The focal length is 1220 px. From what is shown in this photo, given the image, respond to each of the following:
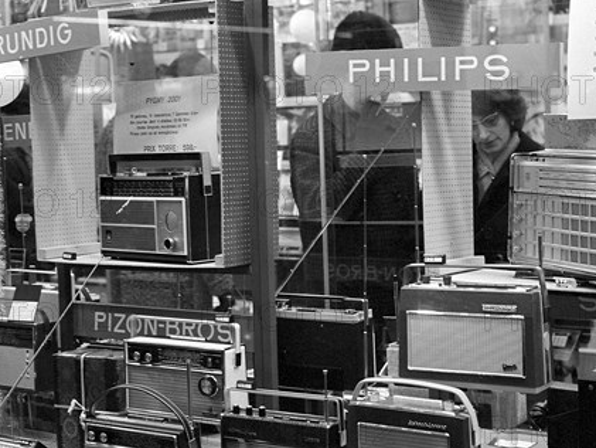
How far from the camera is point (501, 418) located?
11.3 ft

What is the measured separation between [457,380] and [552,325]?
13.7 inches

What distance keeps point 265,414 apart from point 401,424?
1.64ft

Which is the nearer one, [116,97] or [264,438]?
[264,438]

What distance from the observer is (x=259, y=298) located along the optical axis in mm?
3873

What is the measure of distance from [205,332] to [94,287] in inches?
24.0

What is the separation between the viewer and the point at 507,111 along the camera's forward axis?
12.1 ft

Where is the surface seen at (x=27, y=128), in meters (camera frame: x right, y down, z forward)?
(-0.97, -0.34, 4.42)

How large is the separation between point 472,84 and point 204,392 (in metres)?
1.24

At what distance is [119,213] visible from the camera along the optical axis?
4047 millimetres

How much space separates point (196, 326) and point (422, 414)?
3.59 feet

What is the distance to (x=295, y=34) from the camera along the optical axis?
5.00 meters

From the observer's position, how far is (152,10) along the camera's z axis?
158 inches

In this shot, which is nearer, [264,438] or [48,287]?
[264,438]

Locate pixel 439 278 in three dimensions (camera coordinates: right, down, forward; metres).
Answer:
(0.39, 0.15, 3.32)

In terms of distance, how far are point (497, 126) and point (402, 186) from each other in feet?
1.23

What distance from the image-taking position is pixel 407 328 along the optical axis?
10.7 feet

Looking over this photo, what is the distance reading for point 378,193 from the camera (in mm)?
3956

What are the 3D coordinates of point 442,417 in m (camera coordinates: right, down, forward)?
(0.36, 0.49, 3.06)

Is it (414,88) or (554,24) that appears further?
(554,24)

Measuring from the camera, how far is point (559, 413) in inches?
130
